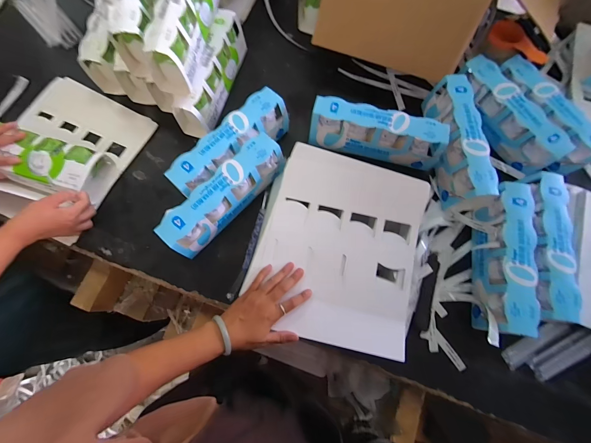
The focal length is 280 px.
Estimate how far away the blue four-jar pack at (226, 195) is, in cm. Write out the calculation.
Opposite edges: (168, 247), (276, 142)
Actual size ≈ 30.0 cm
Size in pixels = sqrt((276 - 168)^2 + (247 - 142)^2) = 151 px
Depth = focal length * actual size / size in pixels = 280 * 30.0 / 151 = 55.6 cm
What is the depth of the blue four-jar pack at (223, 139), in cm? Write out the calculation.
Opposite edges: (178, 189), (284, 101)
Actual size ≈ 28.7 cm
Size in pixels = sqrt((284 - 178)^2 + (189 - 101)^2) = 138 px
Depth = focal length * actual size / size in pixels = 280 * 28.7 / 138 = 58.2 cm
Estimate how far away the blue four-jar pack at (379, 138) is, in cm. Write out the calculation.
Opposite edges: (310, 117), (445, 148)
Actual size ≈ 29.3 cm
Size in pixels = sqrt((445 - 310)^2 + (148 - 117)^2) = 139 px
Depth = focal length * actual size / size in pixels = 280 * 29.3 / 139 = 59.0 cm
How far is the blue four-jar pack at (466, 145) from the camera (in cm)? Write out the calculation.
Opposite edges: (440, 80), (477, 209)
Actual size ≈ 28.5 cm
Size in pixels = sqrt((477 - 440)^2 + (209 - 80)^2) = 134 px
Depth = focal length * actual size / size in pixels = 280 * 28.5 / 134 = 59.6 cm
